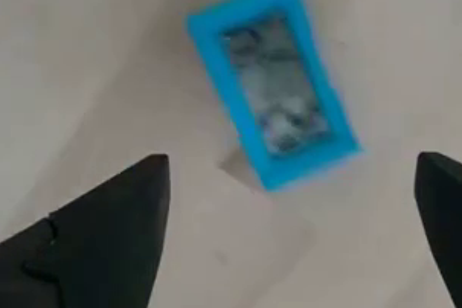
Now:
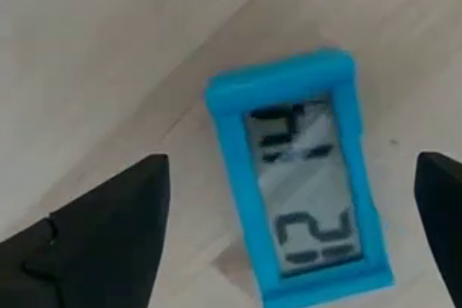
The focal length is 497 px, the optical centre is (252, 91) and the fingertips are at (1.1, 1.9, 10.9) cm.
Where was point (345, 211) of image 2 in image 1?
[309, 99]
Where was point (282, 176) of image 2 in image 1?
[256, 78]
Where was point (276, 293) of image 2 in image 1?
[270, 172]
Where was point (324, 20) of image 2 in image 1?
out of view
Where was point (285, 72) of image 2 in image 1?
[245, 1]
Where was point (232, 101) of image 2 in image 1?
[208, 29]
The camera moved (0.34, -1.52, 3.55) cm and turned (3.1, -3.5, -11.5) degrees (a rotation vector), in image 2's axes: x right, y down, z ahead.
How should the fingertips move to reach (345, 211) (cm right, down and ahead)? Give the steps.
Match in image 1: (309, 99)
Lens distortion: small
Without the rotation = (309, 99) rotated by (-3.1, 3.5, 11.5) degrees = (335, 140)
Parallax in y = 140 - 211 = -71 px
Pixels from centre = 140 - 91 = 49 px
Depth = (focal length * move down - pixels from centre * move ahead) / parallax = (497 * (-1.52) - 49 * 3.55) / (-71) = (-755.44 - 173.95) / (-71) = -929.39 / (-71) = 13.1 cm
Right of the camera = (x - centre x) * depth / focal length = (345 - 252) * 13.1 / 497 = 2.5 cm
Down from the camera = (y - centre y) * depth / focal length = (211 - 91) * 13.1 / 497 = 3.2 cm
From the fingertips = (right, down, depth) - fingertips = (2.5, 3.2, 13.1) - (1.1, 1.9, 10.9) = (1.4, 1.3, 2.2) cm
Would closing now pinch that exact spot? no
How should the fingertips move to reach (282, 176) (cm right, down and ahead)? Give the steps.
Match in image 1: (256, 78)
Lens distortion: small
Without the rotation = (256, 78) rotated by (-3.1, 3.5, 11.5) degrees = (286, 109)
Parallax in y = 109 - 176 = -67 px
Pixels from centre = 109 - 91 = 18 px
Depth = (focal length * move down - pixels from centre * move ahead) / parallax = (497 * (-1.52) - 18 * 3.55) / (-67) = (-755.44 - 63.9) / (-67) = -819.34 / (-67) = 12.2 cm
Right of the camera = (x - centre x) * depth / focal length = (282 - 252) * 12.2 / 497 = 0.7 cm
Down from the camera = (y - centre y) * depth / focal length = (176 - 91) * 12.2 / 497 = 2.1 cm
From the fingertips = (right, down, depth) - fingertips = (0.7, 2.1, 12.2) - (1.1, 1.9, 10.9) = (-0.4, 0.2, 1.3) cm
Would closing now pinch that exact spot? maybe
